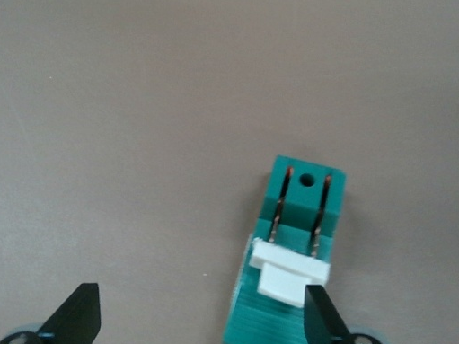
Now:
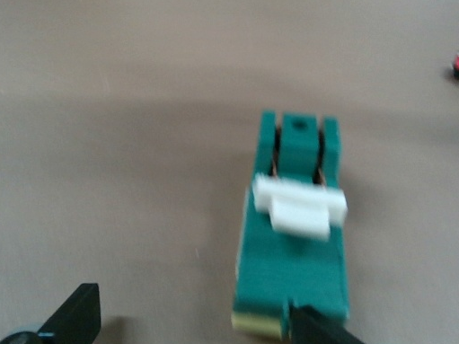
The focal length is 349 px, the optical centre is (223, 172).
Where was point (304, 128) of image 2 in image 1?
[310, 183]
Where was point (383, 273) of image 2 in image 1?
[360, 316]
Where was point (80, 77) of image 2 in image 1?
[120, 64]
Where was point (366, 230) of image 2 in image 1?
[357, 271]
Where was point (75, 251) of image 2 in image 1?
[109, 260]
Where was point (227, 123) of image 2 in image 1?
[252, 134]
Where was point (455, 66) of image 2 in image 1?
out of view
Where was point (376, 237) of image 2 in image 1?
[364, 279]
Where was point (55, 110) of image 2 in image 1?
[96, 104]
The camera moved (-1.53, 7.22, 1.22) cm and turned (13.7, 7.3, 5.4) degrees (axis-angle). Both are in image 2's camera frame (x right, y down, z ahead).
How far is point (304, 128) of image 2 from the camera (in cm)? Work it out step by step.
In image 1: (310, 183)
Lens distortion: small
Without the rotation = (310, 183) rotated by (-13.7, -7.3, -5.4) degrees = (271, 261)
Shift in y = 261 - 128 = 133 px
Pixels from centre = 261 - 172 = 89 px
Depth = (focal length * move down - pixels from centre * move ahead) / shift = (349 * 7.22 - 89 * 1.22) / 133 = (2519.78 - 108.58) / 133 = 2411.2 / 133 = 18.1 cm
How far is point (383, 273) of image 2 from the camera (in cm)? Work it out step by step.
In image 1: (360, 316)
Lens distortion: small
Without the rotation = (360, 316) rotated by (-13.7, -7.3, -5.4) degrees = (343, 403)
Shift in y = 403 - 273 = 130 px
Pixels from centre = 403 - 172 = 231 px
Depth = (focal length * move down - pixels from centre * move ahead) / shift = (349 * 7.22 - 231 * 1.22) / 130 = (2519.78 - 281.82) / 130 = 2237.96 / 130 = 17.2 cm
